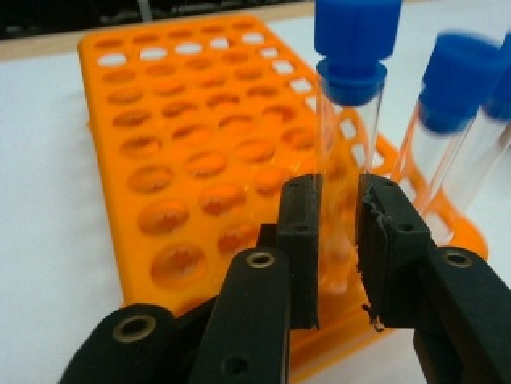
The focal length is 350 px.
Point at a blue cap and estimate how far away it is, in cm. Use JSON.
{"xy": [466, 63], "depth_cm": 7.1}
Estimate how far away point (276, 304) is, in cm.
6.0
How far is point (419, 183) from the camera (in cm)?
9.0
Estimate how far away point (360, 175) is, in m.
0.08
